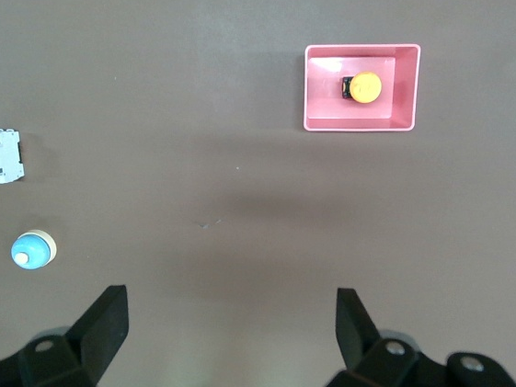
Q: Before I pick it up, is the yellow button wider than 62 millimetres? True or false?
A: false
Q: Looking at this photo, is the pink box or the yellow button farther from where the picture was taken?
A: It's the pink box.
